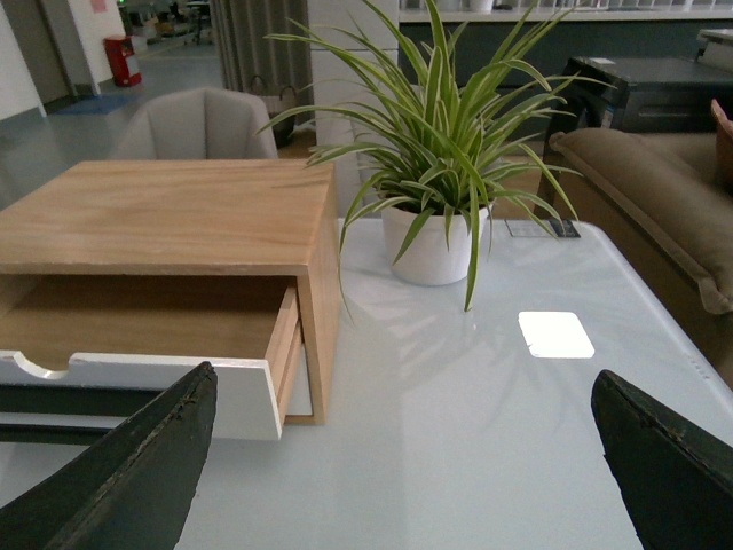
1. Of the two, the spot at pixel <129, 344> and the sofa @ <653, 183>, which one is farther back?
sofa @ <653, 183>
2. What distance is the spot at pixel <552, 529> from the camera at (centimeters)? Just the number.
41.2
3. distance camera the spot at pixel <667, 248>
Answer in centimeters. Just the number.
107.0
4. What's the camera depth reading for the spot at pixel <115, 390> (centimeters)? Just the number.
31.9
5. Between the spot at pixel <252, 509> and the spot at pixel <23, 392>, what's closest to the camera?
spot at pixel <23, 392>
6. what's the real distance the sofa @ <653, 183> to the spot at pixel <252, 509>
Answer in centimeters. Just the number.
125.4
